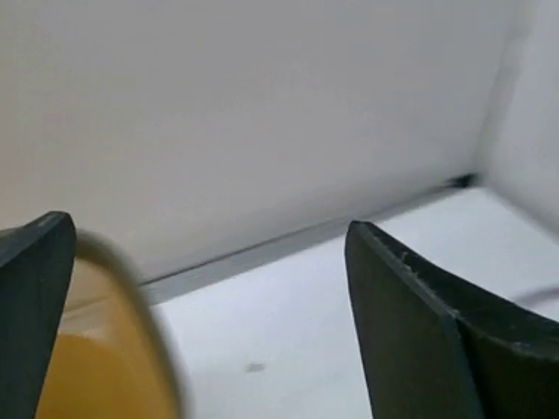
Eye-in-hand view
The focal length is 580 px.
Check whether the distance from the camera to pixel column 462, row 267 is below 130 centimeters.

Yes

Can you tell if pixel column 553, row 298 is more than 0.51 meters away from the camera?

Yes

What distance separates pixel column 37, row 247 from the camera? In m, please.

That's 0.121 meters.

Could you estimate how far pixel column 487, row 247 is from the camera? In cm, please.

90.3 centimeters, roughly.

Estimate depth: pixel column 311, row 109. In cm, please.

Approximately 76.8 centimeters.

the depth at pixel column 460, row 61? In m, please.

About 0.863 meters.

